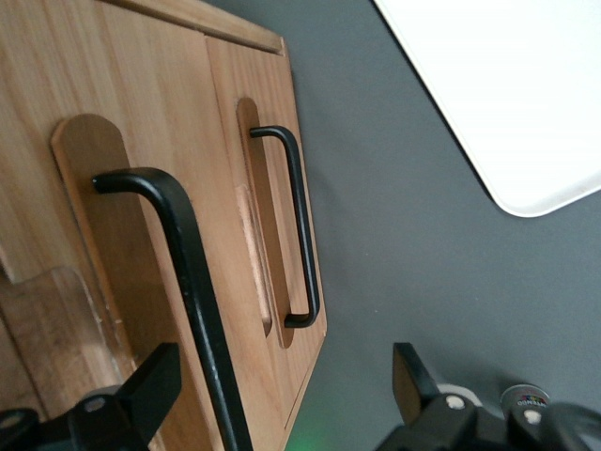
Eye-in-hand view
How far back from the lens is the grey table at [413, 243]?
Answer: The image puts the grey table at [413, 243] at a depth of 40.3 cm.
So how far away from us is the cabinet at [56, 75] in this picture?
Answer: The cabinet at [56, 75] sits 12.2 cm from the camera.
What distance is the pale tray at [507, 93] from the camera at?
Answer: In this image, the depth of the pale tray at [507, 93] is roughly 32.7 cm.
Range to the surface at [541, 194]?
Answer: The surface at [541, 194] has a depth from the camera of 34.6 cm.
